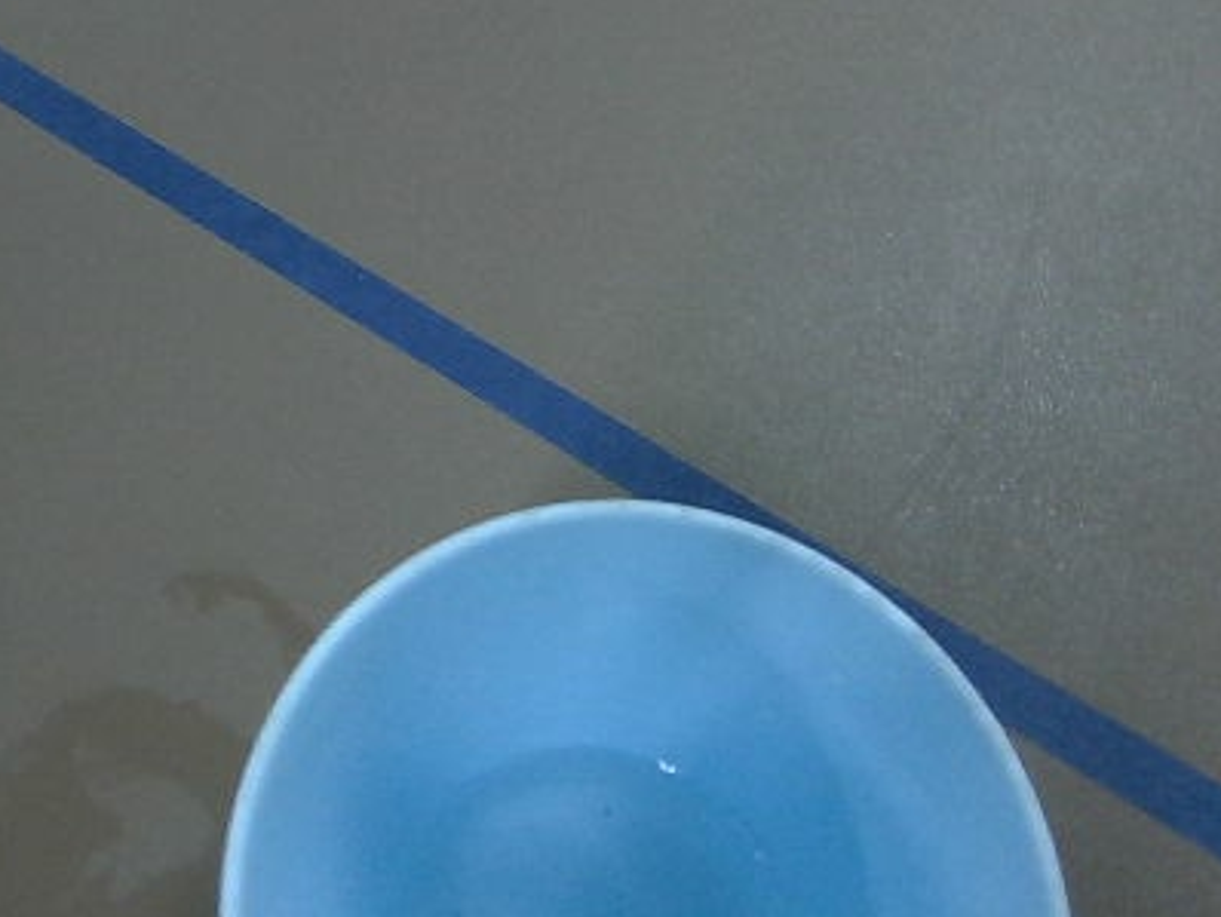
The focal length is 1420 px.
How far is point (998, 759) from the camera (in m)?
0.140
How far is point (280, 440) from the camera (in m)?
0.244
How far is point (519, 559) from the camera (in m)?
0.158
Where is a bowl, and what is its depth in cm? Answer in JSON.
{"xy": [618, 789], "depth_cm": 20.6}
